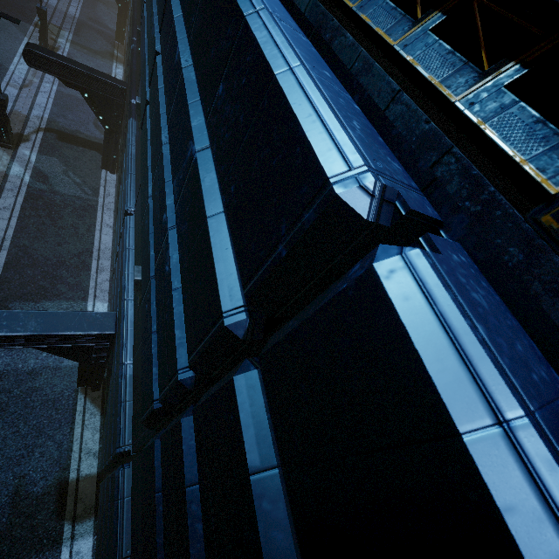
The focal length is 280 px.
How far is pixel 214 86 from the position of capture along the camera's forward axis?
2027 millimetres

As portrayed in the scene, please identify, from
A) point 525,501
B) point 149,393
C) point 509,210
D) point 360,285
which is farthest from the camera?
point 149,393

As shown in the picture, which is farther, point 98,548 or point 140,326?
point 98,548

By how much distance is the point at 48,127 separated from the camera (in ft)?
51.1

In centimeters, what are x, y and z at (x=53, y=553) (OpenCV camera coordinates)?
(-612, 742, 757)

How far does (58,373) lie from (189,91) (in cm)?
1105

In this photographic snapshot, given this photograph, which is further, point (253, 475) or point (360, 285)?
point (253, 475)

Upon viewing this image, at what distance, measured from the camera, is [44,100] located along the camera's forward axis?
1648 cm

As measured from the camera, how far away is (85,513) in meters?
8.27

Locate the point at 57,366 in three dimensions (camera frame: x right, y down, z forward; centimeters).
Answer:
(-784, 306, 985)

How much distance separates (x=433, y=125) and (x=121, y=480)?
6222 millimetres

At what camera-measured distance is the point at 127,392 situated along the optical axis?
17.7 feet

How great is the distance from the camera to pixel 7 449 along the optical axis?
8.18 m

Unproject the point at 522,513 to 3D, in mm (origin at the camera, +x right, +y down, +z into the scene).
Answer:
(413, 397, 475)

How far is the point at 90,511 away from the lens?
328 inches

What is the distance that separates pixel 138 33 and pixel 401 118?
1451cm

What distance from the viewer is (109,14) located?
88.6 ft

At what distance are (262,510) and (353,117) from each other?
1.67m

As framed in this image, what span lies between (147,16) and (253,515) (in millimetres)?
10566

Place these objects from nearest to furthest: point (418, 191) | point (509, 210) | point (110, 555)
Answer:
point (509, 210) → point (418, 191) → point (110, 555)

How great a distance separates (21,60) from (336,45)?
84.8ft

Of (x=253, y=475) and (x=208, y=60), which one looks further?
(x=208, y=60)

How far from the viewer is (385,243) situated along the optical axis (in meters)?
1.04
